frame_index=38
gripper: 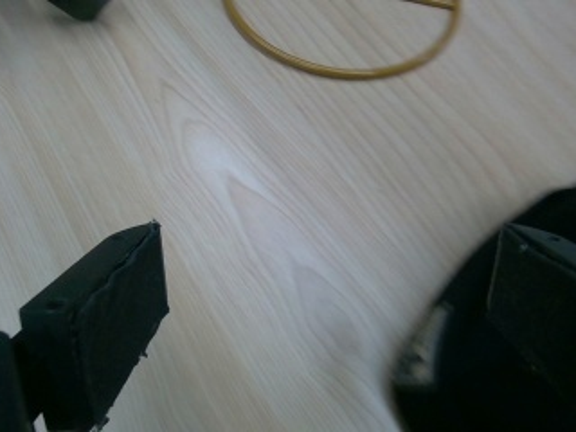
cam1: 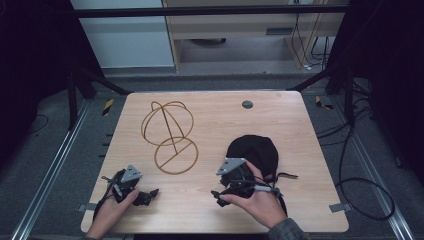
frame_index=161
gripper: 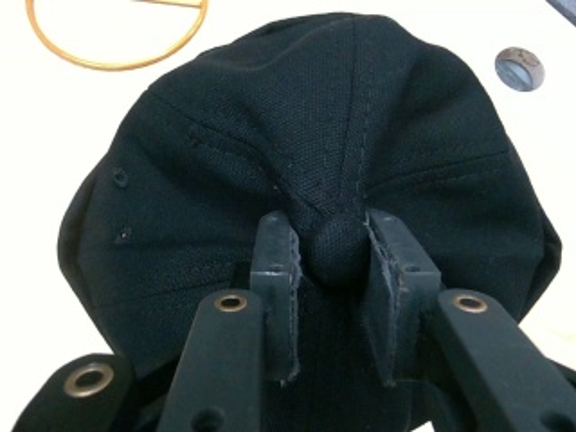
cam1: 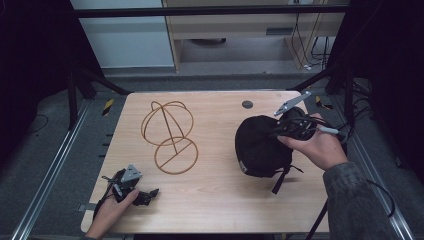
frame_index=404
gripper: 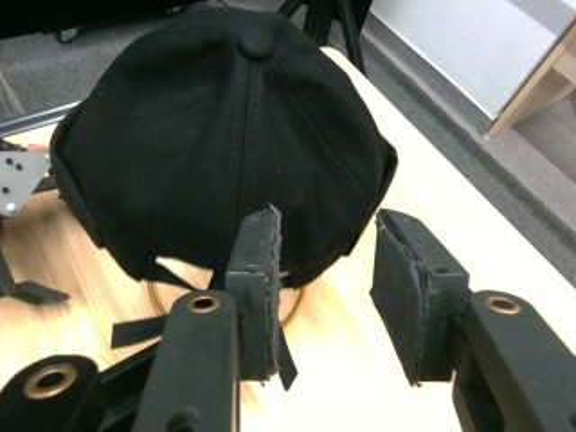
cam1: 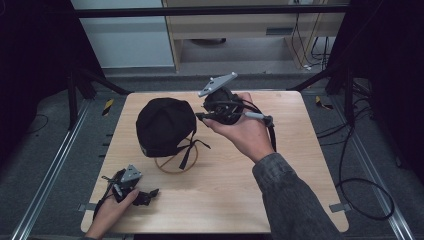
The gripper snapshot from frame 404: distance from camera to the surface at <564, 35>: 112.9 cm
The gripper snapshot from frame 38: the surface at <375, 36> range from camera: 24.4 cm
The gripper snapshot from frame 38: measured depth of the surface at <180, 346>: 17.0 cm
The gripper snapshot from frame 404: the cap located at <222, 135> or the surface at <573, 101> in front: The cap located at <222, 135>
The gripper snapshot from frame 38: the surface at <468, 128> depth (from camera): 22.2 cm
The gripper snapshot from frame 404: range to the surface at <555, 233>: 128.4 cm
